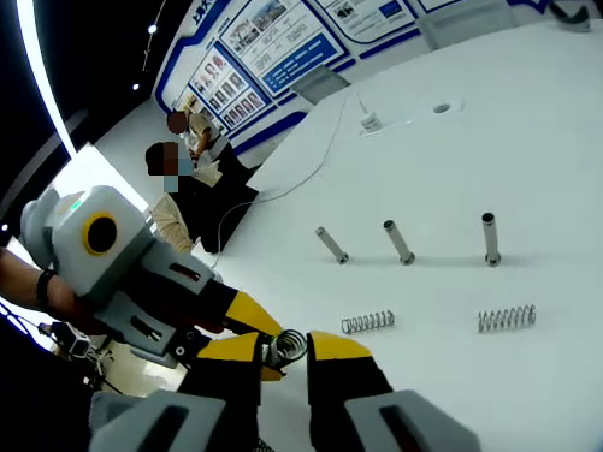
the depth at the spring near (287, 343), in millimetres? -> 115 millimetres
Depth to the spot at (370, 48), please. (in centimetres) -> 174.8 centimetres
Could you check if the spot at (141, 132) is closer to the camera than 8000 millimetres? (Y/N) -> Y
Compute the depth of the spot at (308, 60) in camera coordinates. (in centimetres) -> 212.2 centimetres
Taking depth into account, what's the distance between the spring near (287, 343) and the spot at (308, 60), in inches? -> 103.3 inches
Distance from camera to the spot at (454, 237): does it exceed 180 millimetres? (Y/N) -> Y
